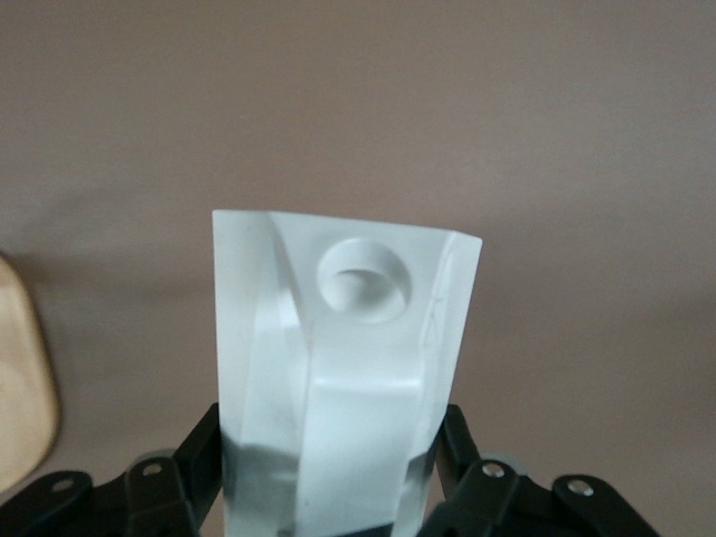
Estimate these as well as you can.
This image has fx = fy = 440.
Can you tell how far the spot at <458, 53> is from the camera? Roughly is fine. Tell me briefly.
Maybe 41 cm.
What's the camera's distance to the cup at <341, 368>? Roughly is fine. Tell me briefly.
Somewhere near 10 cm.
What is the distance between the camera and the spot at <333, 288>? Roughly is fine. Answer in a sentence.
Its depth is about 11 cm.
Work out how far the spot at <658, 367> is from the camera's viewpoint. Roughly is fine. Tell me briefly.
Depth: 48 cm.
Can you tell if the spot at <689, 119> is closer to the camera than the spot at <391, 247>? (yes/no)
no
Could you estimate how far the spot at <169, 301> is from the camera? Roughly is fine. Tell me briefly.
Maybe 38 cm.
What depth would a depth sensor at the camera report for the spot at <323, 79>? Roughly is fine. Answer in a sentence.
It's 39 cm away.
